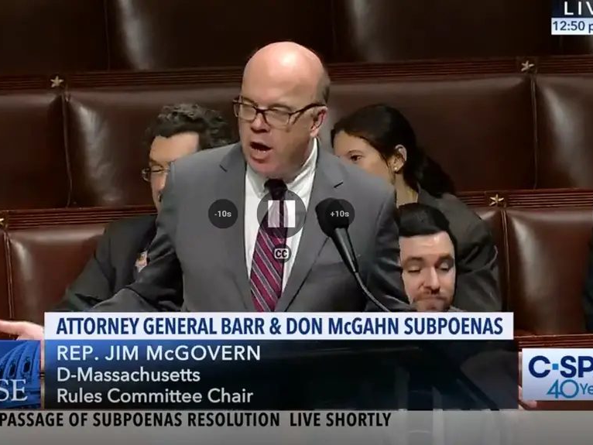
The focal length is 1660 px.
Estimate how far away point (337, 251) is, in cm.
288.6
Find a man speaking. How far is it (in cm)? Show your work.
Position in the image: (246, 203)
Edge pixels: (17, 333), (327, 76)
Size in pixels = sqrt((327 - 17)^2 + (333 - 76)^2) = 403 px
Real size: about 70.4 cm
Depth = focal length * real size / size in pixels = 1660 * 70.4 / 403 = 290.0 cm
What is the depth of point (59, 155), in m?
3.110
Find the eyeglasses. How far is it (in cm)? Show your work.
Position in the image: (270, 114)
Edge pixels: (234, 112), (323, 106)
Size in pixels = sqrt((323 - 234)^2 + (112 - 106)^2) = 89 px
Real size: about 15.4 cm
Depth = focal length * real size / size in pixels = 1660 * 15.4 / 89 = 287.2 cm
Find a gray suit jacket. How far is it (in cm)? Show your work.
Position in the image: (226, 246)
Edge pixels: (94, 309), (398, 237)
Size in pixels = sqrt((398 - 94)^2 + (309 - 237)^2) = 312 px
Real size: about 54.7 cm
Depth = focal length * real size / size in pixels = 1660 * 54.7 / 312 = 291.0 cm
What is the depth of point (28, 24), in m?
3.250
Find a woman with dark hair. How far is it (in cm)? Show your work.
Position in the image: (427, 187)
Edge pixels: (358, 110), (502, 308)
Size in pixels = sqrt((502 - 358)^2 + (308 - 110)^2) = 245 px
Real size: about 44.3 cm
Depth = focal length * real size / size in pixels = 1660 * 44.3 / 245 = 300.2 cm
